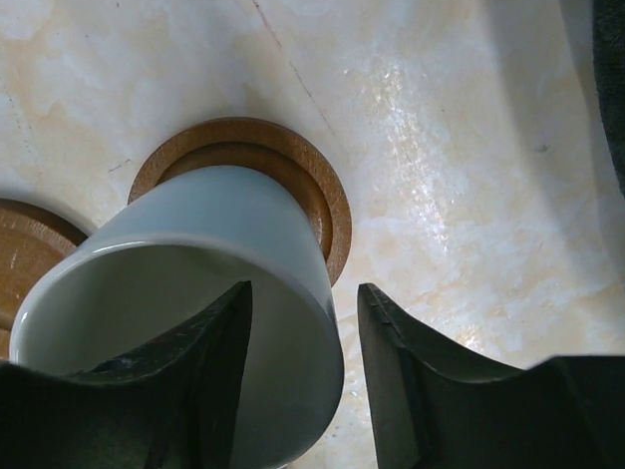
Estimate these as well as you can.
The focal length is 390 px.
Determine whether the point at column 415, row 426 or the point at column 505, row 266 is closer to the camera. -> point at column 415, row 426
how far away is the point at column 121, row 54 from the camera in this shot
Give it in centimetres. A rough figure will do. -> 17
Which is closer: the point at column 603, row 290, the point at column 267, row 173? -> point at column 267, row 173
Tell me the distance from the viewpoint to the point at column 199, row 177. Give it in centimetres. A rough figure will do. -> 16
